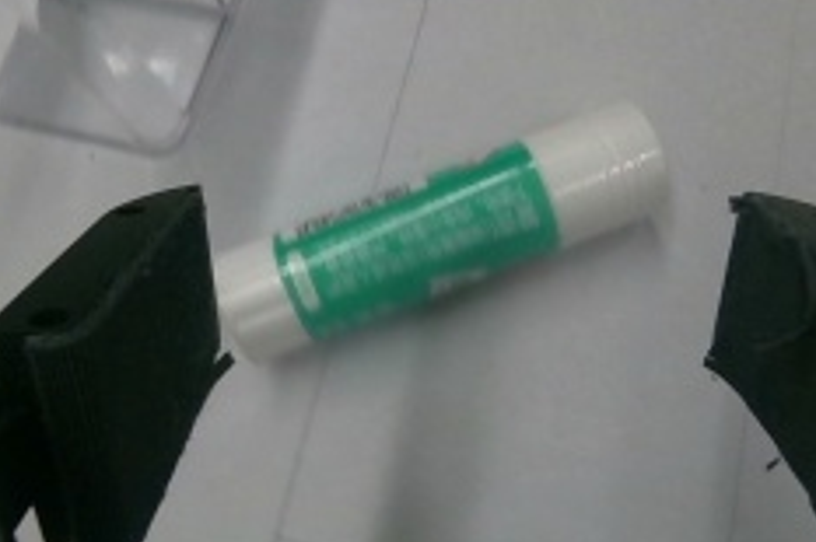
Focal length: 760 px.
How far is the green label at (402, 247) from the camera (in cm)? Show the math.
Physical span: about 5.6 cm
Edges: (287, 294), (543, 190)
Span in pixels = sqrt((543 - 287)^2 + (294 - 190)^2) = 276 px
Depth = focal length * physical span / span in pixels = 760 * 5.6 / 276 = 15.4 cm
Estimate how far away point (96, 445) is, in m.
0.077
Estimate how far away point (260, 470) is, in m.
0.169
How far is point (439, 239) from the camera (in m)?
0.154
